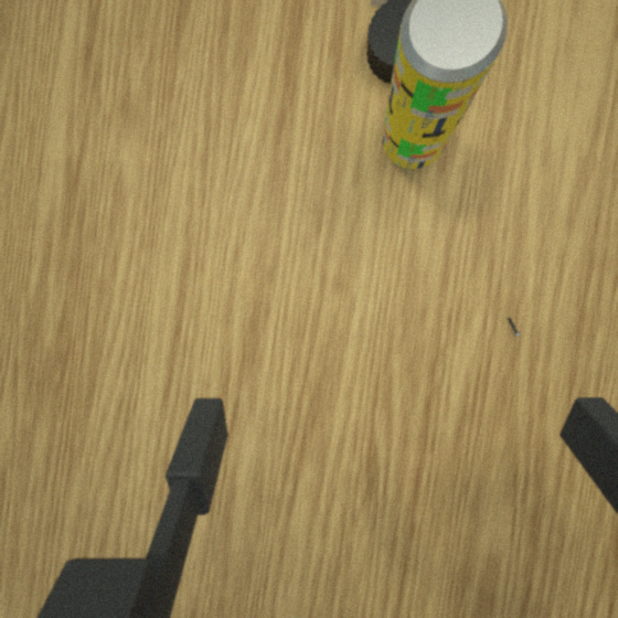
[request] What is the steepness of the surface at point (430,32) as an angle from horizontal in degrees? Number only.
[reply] 0
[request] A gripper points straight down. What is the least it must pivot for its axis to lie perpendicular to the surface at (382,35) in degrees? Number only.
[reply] 0
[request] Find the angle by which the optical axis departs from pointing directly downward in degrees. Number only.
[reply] 7
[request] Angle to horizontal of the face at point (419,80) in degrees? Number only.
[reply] 89
